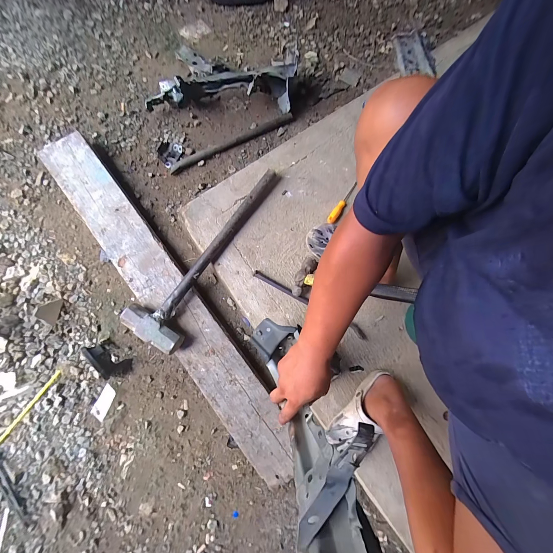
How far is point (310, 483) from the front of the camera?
0.343 metres

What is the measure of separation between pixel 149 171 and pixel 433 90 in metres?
0.917

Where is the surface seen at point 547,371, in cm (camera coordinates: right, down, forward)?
(21.3, 7.5, 19.7)

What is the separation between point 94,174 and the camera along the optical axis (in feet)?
2.700

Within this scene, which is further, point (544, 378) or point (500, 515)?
point (500, 515)

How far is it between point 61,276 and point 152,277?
33.1 cm

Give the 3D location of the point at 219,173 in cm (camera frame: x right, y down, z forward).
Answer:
(-20.6, -36.7, 90.0)

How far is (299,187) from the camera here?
835 millimetres

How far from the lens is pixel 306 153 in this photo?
85.9cm

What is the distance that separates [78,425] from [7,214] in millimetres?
743

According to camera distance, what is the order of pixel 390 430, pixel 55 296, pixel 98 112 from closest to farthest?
pixel 390 430
pixel 55 296
pixel 98 112

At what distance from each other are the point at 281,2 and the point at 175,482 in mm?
1724

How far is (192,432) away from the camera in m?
0.747

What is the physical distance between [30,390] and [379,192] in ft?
3.531

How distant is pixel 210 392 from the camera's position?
0.728 metres

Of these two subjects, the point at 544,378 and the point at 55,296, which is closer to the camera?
the point at 544,378

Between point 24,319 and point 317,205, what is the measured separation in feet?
3.315

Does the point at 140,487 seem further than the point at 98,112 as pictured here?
No

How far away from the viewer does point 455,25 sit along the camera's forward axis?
1.141 m

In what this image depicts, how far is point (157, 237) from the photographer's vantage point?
31.91 inches

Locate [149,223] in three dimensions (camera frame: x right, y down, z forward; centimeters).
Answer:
(-42.3, -17.7, 83.7)

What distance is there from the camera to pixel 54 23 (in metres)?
1.003

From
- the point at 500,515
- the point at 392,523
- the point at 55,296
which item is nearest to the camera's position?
the point at 500,515
